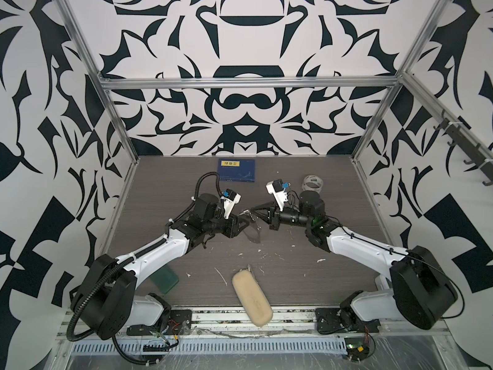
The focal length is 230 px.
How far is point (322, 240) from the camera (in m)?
0.635
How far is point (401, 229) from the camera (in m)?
0.925
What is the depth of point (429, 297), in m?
0.431
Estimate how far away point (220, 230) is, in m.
0.731
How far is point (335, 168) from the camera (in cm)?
121.6
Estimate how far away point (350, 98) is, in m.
1.027
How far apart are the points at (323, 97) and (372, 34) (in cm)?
26.8
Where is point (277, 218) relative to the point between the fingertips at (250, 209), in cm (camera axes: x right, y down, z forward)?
7.4, 1.5, -7.8
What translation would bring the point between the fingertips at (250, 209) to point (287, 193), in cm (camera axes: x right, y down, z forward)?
11.0, -5.8, -5.4
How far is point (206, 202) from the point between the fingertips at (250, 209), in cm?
18.7
